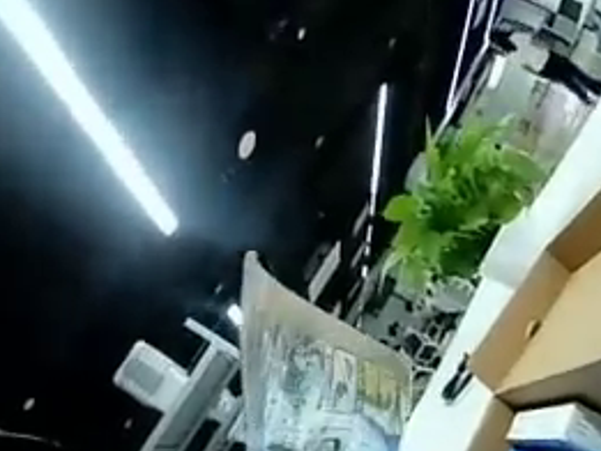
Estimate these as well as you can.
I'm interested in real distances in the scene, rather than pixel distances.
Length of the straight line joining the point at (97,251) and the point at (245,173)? 1.37 m
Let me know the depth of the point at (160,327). 3.54 m
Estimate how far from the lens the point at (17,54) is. 1.70 m
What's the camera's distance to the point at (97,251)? 2.68 m
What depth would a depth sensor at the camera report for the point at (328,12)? 3.58 m
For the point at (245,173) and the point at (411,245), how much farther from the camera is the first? 2.80 m
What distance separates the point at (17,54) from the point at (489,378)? 2.06 m
